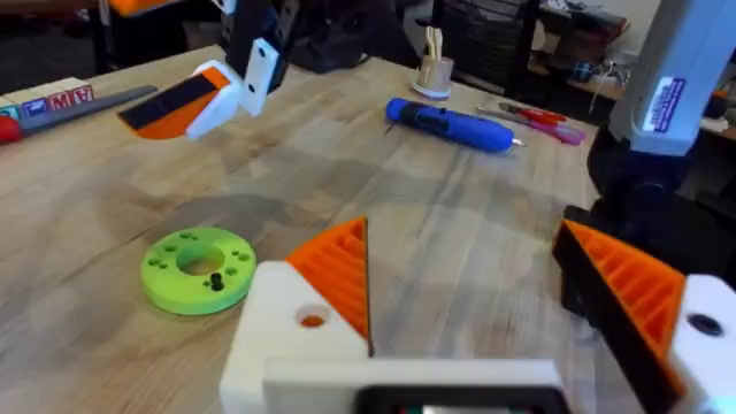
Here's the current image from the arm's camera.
At full length, the blue screwdriver at (474, 131) measures close to 0.237 metres.
A grasp on the blue screwdriver at (474, 131) requires a jaw opening of about 0.042 metres.
The range from the camera to the blue screwdriver at (474, 131) is 0.644 metres.
